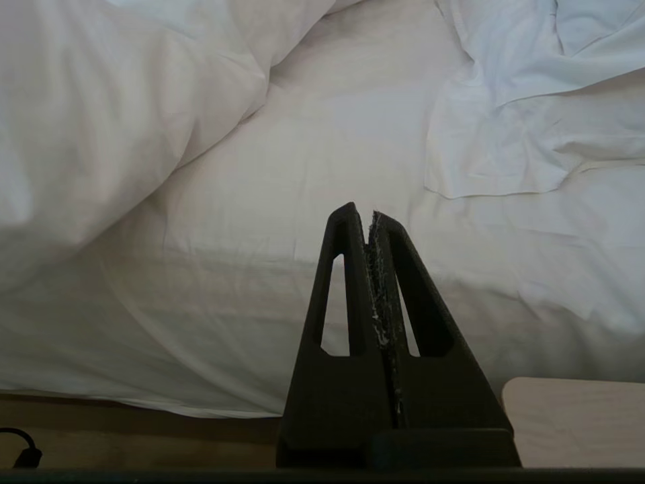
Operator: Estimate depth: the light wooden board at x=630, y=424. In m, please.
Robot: The depth is 0.291m.
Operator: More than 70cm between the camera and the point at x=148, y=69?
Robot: No.
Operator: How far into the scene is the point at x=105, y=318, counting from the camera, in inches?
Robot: It's roughly 15.7in from the lens.
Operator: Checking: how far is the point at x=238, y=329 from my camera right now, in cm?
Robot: 38.8cm or so.
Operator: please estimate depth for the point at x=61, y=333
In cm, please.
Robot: It's 41.3cm away.
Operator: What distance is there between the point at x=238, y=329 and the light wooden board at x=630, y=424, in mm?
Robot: Around 311mm, point to point.
